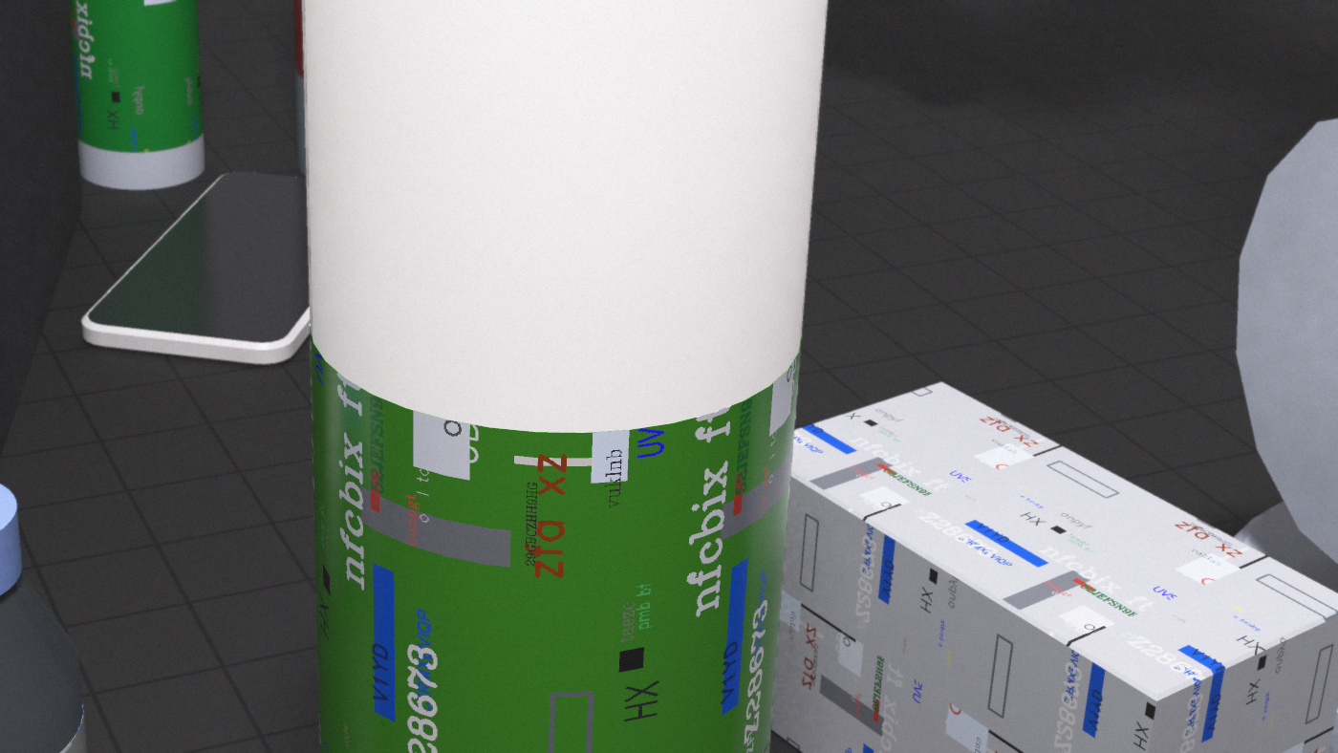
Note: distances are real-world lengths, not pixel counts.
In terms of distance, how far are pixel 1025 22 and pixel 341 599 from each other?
30.86 inches

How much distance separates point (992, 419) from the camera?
1.868ft

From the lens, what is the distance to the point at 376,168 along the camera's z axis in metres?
0.36

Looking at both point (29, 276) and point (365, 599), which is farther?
point (29, 276)

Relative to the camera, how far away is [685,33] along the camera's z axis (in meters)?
0.35

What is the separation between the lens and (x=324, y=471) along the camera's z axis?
406 millimetres

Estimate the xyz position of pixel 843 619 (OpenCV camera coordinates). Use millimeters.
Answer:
(41, 57, 537)

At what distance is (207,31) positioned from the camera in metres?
1.06

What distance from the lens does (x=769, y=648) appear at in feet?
1.40

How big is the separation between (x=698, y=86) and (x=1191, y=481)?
15.26 inches

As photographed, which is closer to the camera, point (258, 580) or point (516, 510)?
point (516, 510)

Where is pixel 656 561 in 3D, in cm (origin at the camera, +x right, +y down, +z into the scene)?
(-0.2, 3.1, 39.0)

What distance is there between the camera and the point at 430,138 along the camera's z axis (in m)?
0.36

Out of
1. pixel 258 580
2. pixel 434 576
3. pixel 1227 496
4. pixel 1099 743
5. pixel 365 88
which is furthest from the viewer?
pixel 1227 496

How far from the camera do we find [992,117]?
3.274ft

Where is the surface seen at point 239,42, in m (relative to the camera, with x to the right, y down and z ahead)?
(-0.195, -0.152, 1.043)

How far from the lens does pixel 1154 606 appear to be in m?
0.49

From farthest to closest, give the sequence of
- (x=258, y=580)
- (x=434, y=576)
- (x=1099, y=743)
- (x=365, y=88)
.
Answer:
(x=258, y=580) → (x=1099, y=743) → (x=434, y=576) → (x=365, y=88)

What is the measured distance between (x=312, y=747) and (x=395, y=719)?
0.509 feet

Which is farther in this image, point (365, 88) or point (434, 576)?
point (434, 576)

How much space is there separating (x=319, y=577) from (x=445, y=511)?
4.7 centimetres

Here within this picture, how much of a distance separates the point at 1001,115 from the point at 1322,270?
473 mm

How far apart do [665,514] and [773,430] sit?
0.089 feet
